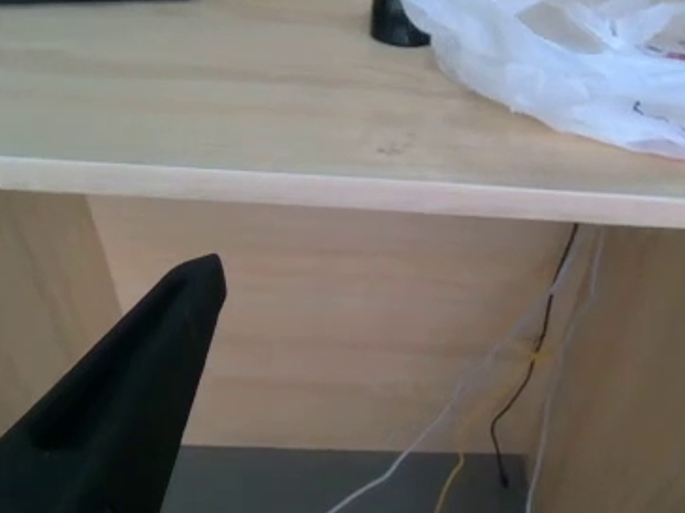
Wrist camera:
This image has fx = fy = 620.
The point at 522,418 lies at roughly 1116 millimeters from the camera.
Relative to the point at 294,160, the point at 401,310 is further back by 654 millimeters.
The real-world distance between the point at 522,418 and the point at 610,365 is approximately 365 millimeters.
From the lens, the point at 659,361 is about 657 millimeters away.
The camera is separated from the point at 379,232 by 890 millimeters.
